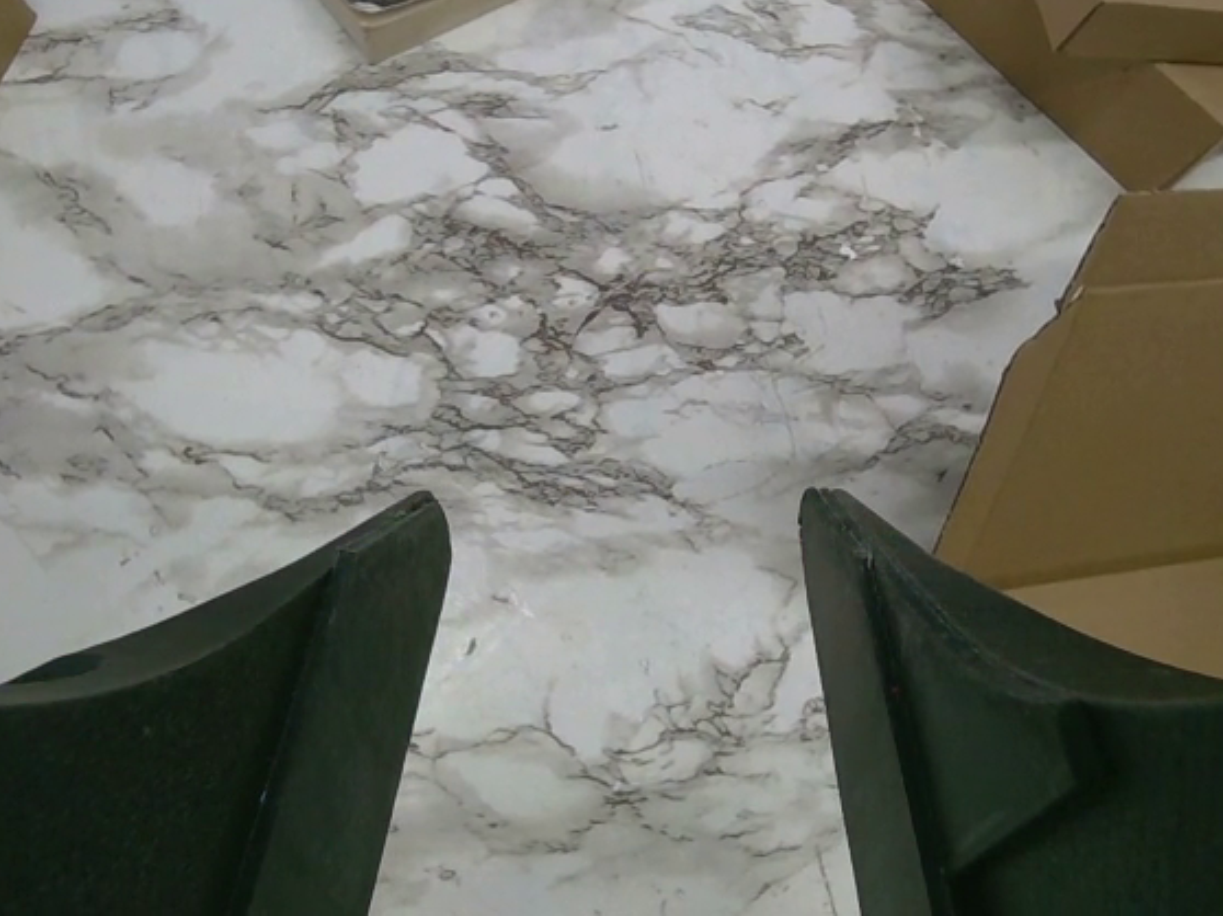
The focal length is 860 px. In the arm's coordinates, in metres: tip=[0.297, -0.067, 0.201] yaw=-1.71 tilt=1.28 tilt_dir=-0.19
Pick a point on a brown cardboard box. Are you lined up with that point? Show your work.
Brown cardboard box: pixel (1147, 117)
Where the gripper would land if lowered straight down: (566, 647)
Error right in the picture ≈ 0.270 m
Error up in the picture ≈ 0.245 m
Picture right, in the arm's axes = (cos(yaw), sin(yaw)) = (cos(-1.71), sin(-1.71)) = (-0.139, -0.990)
Picture up, in the arm's axes = (-sin(yaw), cos(yaw)) = (0.990, -0.139)
Move = error right * picture right + error up * picture up = 0.270 * (-0.139, -0.990) + 0.245 * (0.990, -0.139) = (0.205, -0.301) m
Target = tip + move = (0.297, -0.067) + (0.205, -0.301) = (0.502, -0.368) m
Length of the move = sqrt(0.205^2 + (-0.301)^2) = 0.364 m
Lined up (within 0.02 m)? 0.364 >= 0.02, so no
